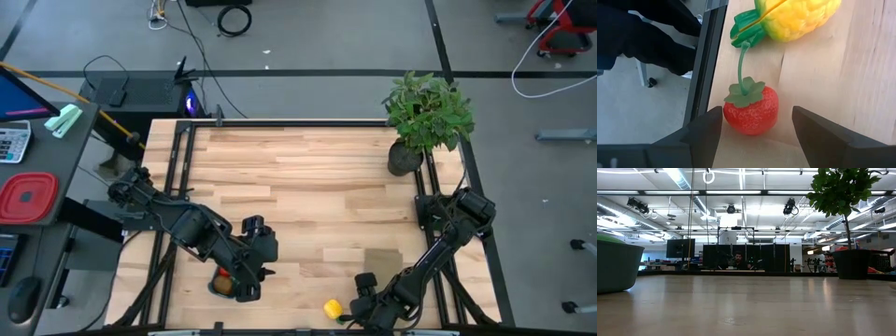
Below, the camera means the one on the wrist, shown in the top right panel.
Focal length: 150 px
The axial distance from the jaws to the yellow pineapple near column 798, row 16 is 0.005 m.
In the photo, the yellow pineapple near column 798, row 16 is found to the right of the gripper.
